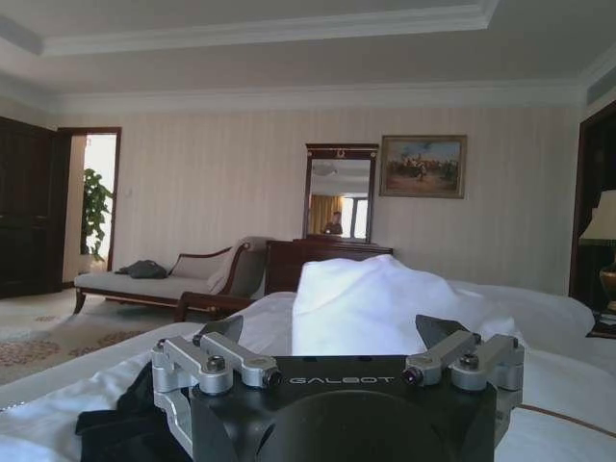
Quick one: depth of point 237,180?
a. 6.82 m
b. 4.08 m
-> b
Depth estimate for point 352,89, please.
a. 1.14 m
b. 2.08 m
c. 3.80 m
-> c
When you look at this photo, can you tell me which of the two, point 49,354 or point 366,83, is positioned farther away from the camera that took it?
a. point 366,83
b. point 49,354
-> a
